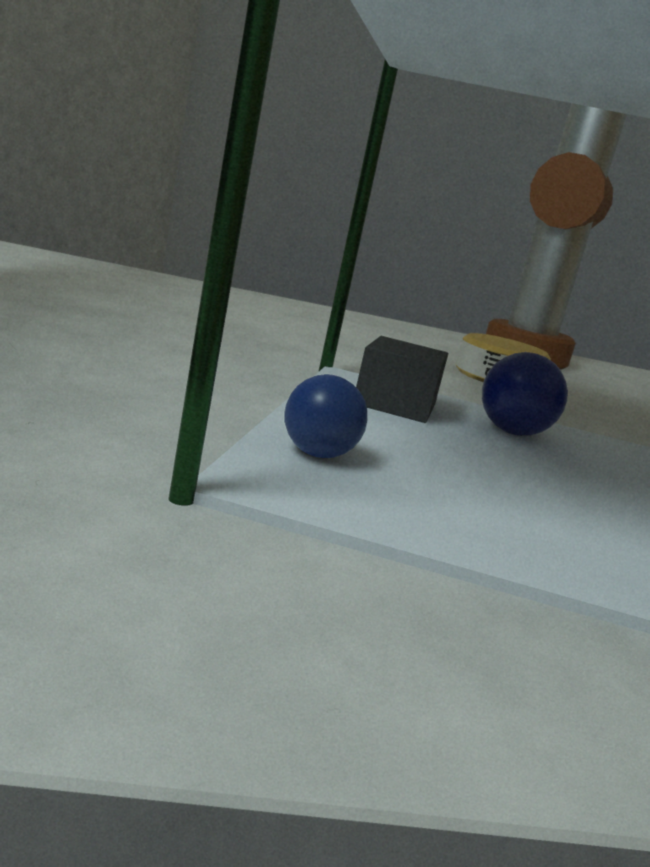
### Looking at this photo, what's the depth of point [228, 259], in centimeters?
28.9 centimeters

### What is the distance between point [219, 602] and the block seen at [401, 378], measured point to point, in centimeters?
27.6 centimeters

### Out of the block seen at [401, 378] and the ball seen at [326, 416], which one is the farther away?
the block

### Checking: how far is point [476, 408] from my camera right now, in centimeters?
57.6 centimeters

### What distance separates point [219, 602] from the camera, in centimeters?
25.3 centimeters

### please estimate depth for point [236, 467]
In centimeters, please.
35.7 centimeters

